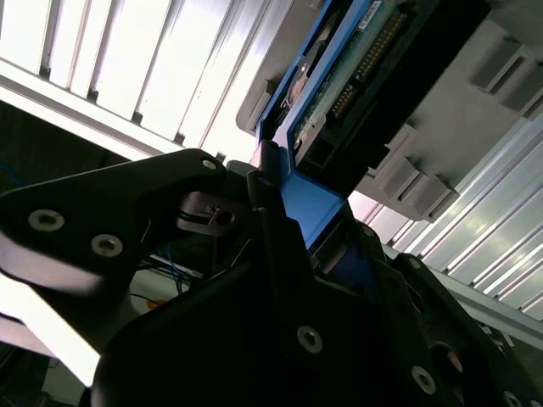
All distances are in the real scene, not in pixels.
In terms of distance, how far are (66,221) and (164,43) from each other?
23.6 centimetres

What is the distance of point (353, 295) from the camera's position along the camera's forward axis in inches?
3.60

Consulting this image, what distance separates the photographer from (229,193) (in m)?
0.11

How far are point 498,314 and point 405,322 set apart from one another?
42.4cm

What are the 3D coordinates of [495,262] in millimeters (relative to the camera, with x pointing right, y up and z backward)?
(247, -67, -365)

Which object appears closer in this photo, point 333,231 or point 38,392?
point 333,231

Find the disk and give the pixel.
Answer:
(339, 85)

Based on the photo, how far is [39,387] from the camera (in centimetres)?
184.3

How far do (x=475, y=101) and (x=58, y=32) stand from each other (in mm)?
337

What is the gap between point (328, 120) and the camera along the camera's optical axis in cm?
12.5

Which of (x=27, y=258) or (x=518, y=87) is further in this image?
(x=518, y=87)

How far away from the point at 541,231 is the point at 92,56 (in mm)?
454

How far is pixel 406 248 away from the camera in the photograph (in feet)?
1.18

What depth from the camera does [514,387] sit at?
0.08 meters

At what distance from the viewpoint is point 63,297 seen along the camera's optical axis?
6.7 cm

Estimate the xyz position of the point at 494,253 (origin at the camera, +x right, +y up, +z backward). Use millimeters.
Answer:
(240, -55, -358)

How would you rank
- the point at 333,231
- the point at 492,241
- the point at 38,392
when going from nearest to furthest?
the point at 333,231 → the point at 492,241 → the point at 38,392

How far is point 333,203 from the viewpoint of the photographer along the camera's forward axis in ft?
0.44
